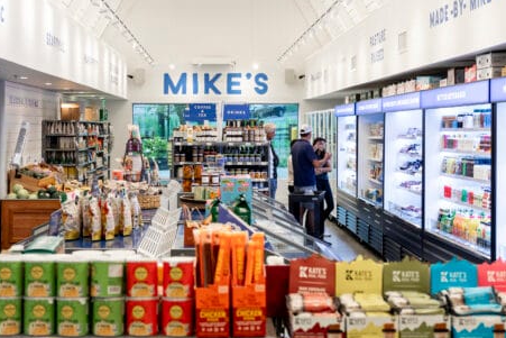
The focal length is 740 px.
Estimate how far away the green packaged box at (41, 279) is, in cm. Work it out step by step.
Edge pixels: (39, 255), (39, 298)
Physical span ≈ 16.0 cm
Span in the image = 298 - 255 = 43 px
Depth = focal length × physical span / span in the image = 740 × 16.0 / 43 = 275.3 cm
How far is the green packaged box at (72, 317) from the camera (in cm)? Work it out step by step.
Edge pixels: (72, 299), (72, 337)
Physical span ≈ 14.1 cm
Span in the image = 337 - 299 = 38 px
Depth = focal length × physical span / span in the image = 740 × 14.1 / 38 = 274.6 cm
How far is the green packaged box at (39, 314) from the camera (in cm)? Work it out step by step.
Edge pixels: (39, 297), (39, 336)
Physical span ≈ 14.5 cm
Span in the image = 336 - 297 = 39 px
Depth = focal length × physical span / span in the image = 740 × 14.5 / 39 = 275.1 cm
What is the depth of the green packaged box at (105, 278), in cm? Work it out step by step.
Edge pixels: (107, 259), (107, 297)
Physical span ≈ 13.8 cm
Span in the image = 297 - 259 = 38 px
Depth = focal length × physical span / span in the image = 740 × 13.8 / 38 = 268.7 cm
